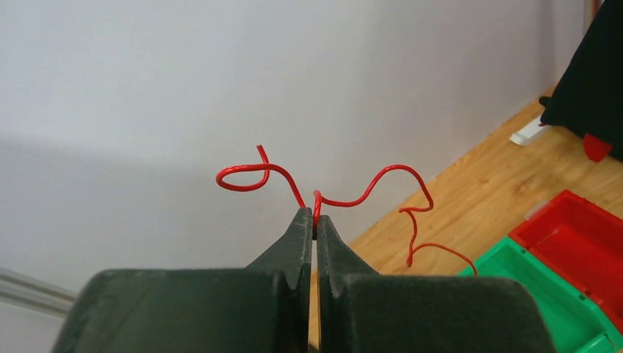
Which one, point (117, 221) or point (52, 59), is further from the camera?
point (117, 221)

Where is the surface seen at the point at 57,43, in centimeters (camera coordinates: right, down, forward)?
(-30.1, -15.8, 36.3)

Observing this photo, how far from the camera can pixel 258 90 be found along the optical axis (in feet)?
1.577

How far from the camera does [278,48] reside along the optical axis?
0.458m

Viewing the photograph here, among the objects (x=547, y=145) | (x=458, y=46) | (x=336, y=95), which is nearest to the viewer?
(x=336, y=95)

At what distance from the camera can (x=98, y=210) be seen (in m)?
0.488

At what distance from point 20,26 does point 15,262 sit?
0.353 meters

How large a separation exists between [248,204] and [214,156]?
0.392 feet

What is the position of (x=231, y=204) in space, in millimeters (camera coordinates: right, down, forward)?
(-155, 44, 576)

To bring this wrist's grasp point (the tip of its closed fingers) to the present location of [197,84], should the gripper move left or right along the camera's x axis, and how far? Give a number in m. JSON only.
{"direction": "left", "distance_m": 0.168}

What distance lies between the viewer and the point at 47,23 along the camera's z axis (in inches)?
13.82

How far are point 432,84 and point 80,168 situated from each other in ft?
1.955

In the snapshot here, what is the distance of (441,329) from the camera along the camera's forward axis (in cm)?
3.1

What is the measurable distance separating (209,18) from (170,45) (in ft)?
0.199

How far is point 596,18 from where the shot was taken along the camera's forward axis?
34.1 centimetres

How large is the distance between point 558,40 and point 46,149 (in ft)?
3.045

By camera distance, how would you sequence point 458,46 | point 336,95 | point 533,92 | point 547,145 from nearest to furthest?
1. point 336,95
2. point 458,46
3. point 547,145
4. point 533,92

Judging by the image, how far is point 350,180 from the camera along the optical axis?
2.136 feet

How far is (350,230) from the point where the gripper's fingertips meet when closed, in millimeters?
599

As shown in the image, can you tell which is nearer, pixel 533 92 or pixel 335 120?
pixel 335 120

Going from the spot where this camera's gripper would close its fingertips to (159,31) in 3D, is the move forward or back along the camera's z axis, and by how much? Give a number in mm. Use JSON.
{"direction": "forward", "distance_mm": 244}

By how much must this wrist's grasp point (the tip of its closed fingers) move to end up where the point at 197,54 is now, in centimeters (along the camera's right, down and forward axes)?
(-15.9, -18.6, 27.5)

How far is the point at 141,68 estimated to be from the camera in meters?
0.407

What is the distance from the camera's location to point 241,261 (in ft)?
2.165

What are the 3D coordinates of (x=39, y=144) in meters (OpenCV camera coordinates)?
(-0.364, -0.046, 0.410)

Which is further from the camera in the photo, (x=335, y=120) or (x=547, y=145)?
(x=547, y=145)

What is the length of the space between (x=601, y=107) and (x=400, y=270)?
422 millimetres
